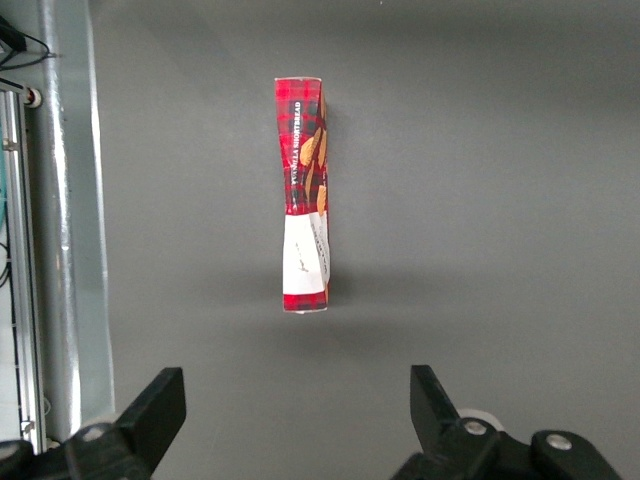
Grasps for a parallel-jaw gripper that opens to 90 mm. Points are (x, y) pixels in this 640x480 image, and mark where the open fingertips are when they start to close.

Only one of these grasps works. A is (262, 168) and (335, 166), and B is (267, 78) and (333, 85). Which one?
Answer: A

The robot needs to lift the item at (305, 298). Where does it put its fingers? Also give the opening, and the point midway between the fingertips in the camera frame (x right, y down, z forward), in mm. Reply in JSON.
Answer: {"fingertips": [[268, 220], [330, 178]], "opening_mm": 75, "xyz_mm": [-23, -45, 384]}

